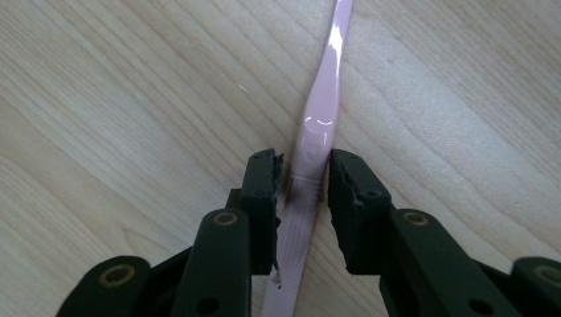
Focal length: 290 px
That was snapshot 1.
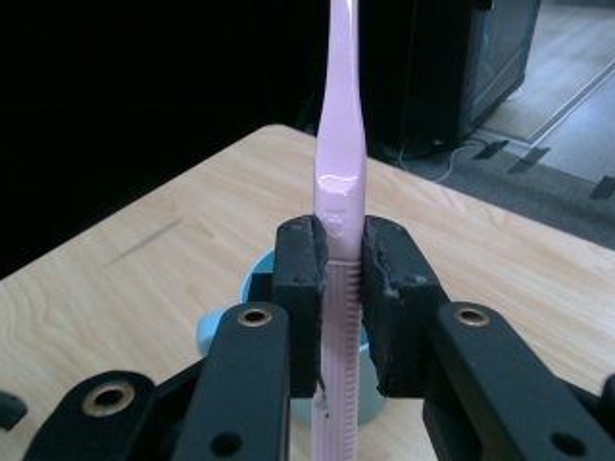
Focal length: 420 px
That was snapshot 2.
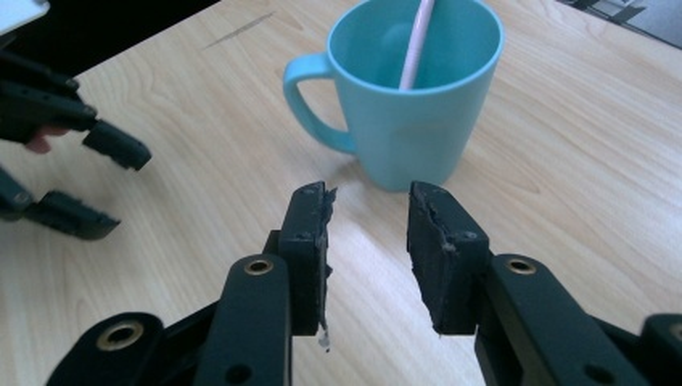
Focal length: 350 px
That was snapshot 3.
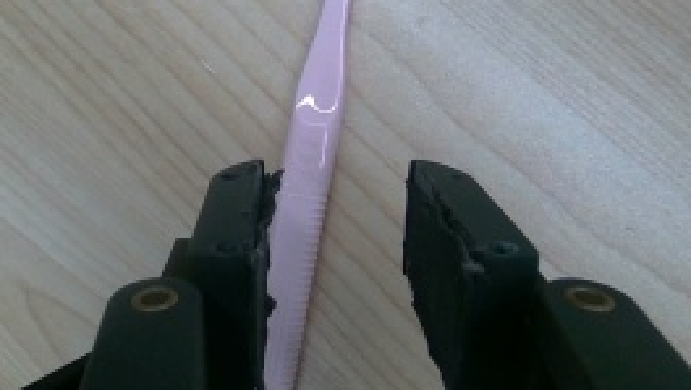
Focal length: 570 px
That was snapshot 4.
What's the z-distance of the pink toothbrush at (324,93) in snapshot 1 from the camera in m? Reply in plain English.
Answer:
Close to 0.103 m.
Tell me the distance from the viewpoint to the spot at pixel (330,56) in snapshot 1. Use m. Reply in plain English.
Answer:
It's 0.102 m away.
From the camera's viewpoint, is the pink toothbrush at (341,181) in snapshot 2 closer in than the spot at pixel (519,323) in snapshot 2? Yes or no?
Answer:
Yes.
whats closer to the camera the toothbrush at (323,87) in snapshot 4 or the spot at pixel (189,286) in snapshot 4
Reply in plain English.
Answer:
Closer: the spot at pixel (189,286) in snapshot 4
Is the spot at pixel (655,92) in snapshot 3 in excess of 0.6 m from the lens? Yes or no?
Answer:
No.
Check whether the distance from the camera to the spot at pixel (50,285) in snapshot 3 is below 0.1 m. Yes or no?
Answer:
No.
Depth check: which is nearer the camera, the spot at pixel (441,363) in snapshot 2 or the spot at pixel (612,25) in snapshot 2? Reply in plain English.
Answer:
The nearer one is the spot at pixel (441,363) in snapshot 2.
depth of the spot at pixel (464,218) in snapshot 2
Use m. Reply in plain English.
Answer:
The camera is 0.389 m from the spot at pixel (464,218) in snapshot 2.
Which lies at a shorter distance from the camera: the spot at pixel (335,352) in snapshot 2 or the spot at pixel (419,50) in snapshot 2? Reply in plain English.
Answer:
The spot at pixel (335,352) in snapshot 2 is closer to the camera.
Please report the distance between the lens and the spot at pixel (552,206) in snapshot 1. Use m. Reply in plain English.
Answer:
Around 0.104 m.
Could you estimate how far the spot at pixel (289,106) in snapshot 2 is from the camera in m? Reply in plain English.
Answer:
Somewhere near 1.296 m.
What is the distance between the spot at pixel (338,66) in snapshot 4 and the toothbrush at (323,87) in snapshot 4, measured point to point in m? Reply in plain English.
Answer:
About 0.006 m, straight-line.
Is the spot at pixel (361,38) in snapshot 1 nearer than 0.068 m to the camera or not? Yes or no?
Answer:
No.
